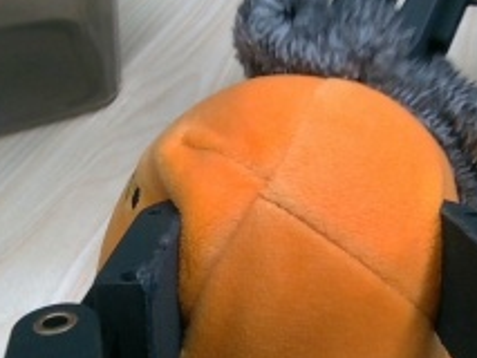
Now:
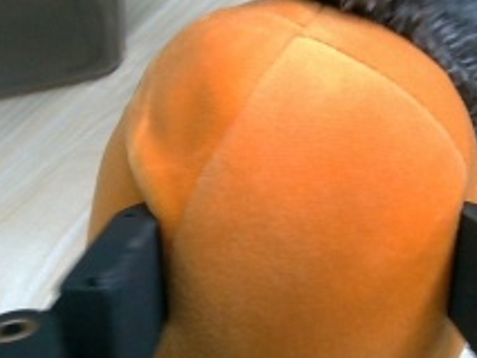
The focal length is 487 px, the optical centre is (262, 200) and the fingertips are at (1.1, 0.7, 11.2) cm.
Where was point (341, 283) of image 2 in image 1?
[340, 279]
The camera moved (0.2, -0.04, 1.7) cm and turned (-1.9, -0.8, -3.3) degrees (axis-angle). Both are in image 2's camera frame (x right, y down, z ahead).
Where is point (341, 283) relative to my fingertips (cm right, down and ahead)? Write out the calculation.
Same point in image 1: (340, 279)
Lens distortion: small
With the camera's turn undone = (340, 279) rotated by (1.9, 0.8, 3.3) degrees = (342, 267)
Shift in y = 267 - 283 = -16 px
Pixels from centre = 267 - 200 = 67 px
Depth = (focal length * move down - pixels from centre * move ahead) / shift = (487 * (-0.04) - 67 * 1.7) / (-16) = (-19.48 - 113.9) / (-16) = -133.38 / (-16) = 8.3 cm
Right of the camera = (x - centre x) * depth / focal length = (341 - 262) * 8.3 / 487 = 1.3 cm
Down from the camera = (y - centre y) * depth / focal length = (283 - 200) * 8.3 / 487 = 1.4 cm
From the fingertips = (right, down, depth) - fingertips = (1.3, 1.4, 8.3) - (1.1, 0.7, 11.2) = (0.2, 0.7, -2.9) cm
Would closing now pinch that exact spot? maybe
